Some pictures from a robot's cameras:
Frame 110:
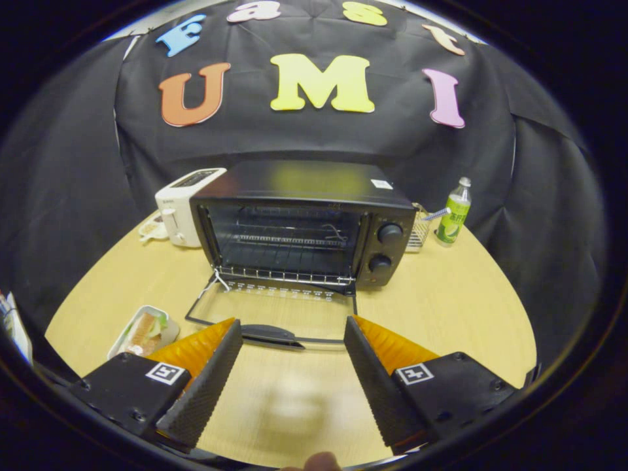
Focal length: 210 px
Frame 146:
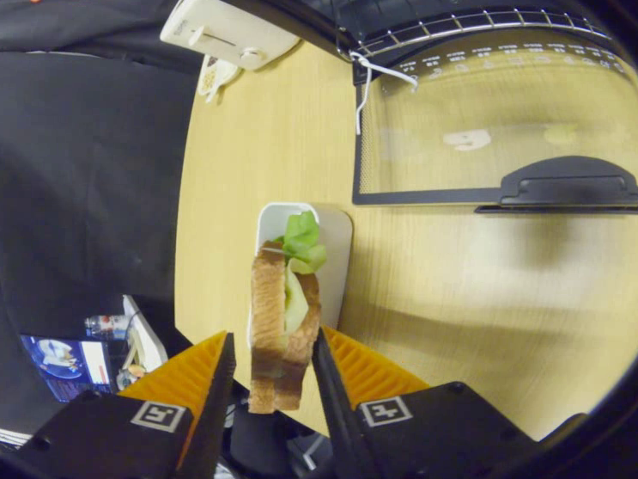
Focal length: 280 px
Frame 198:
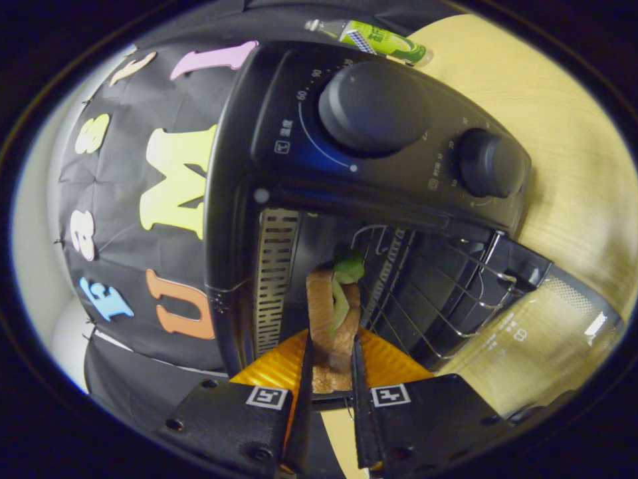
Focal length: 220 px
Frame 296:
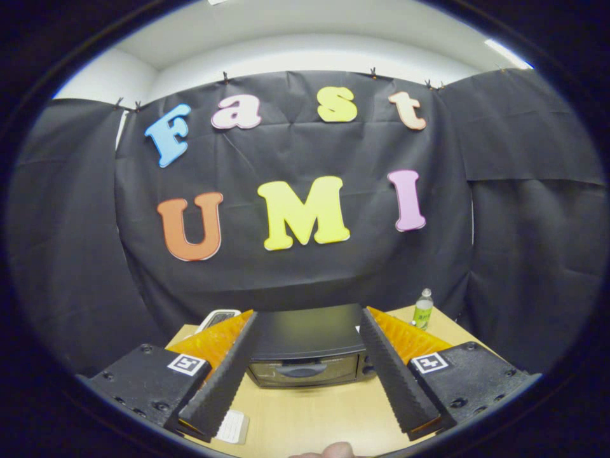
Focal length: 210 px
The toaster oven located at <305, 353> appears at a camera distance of 36.3 cm.
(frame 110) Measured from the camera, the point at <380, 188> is 31.9 cm away.
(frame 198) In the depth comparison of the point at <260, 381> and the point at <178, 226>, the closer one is the point at <260, 381>.
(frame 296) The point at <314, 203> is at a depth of 83.5 cm.
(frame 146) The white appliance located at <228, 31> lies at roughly 20.8 cm from the camera.
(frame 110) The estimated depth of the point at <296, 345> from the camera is 26.7 cm.
